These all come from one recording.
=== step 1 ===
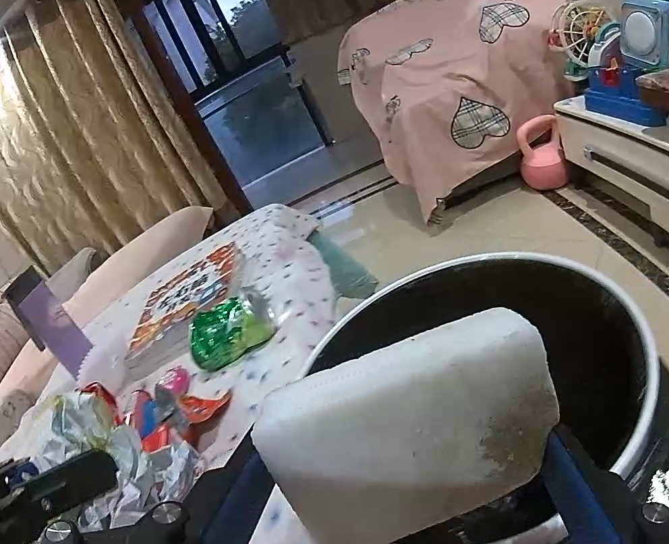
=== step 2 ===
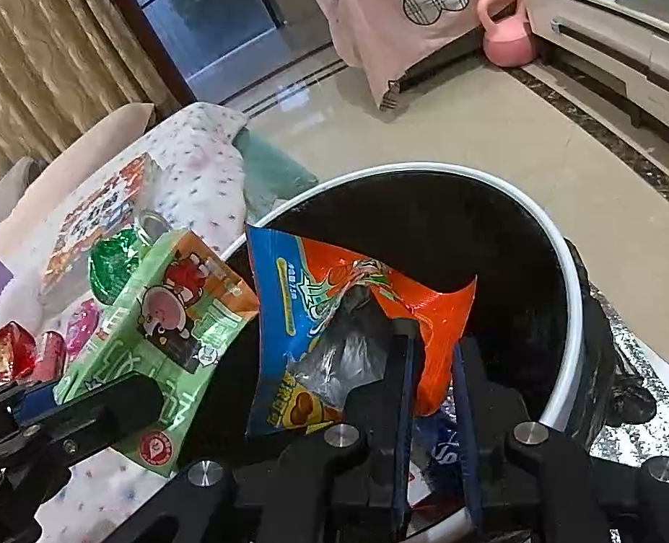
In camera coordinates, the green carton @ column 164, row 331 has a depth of 136 mm.
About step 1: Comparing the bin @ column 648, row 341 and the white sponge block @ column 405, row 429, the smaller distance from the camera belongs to the white sponge block.
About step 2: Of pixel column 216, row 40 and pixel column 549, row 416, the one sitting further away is pixel column 216, row 40.
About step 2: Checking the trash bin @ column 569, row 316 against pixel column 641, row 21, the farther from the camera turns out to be pixel column 641, row 21.
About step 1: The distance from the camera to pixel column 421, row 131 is 1287 mm.
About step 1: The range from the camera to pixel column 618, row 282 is 785 mm.
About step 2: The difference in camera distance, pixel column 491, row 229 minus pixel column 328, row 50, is -1966 mm.
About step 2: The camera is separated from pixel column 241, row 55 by 3035 mm.
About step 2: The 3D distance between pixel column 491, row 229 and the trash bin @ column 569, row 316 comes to 76 mm.
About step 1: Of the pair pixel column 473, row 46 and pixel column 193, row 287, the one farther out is pixel column 473, row 46.
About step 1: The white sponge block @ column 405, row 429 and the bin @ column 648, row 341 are 129 mm apart.
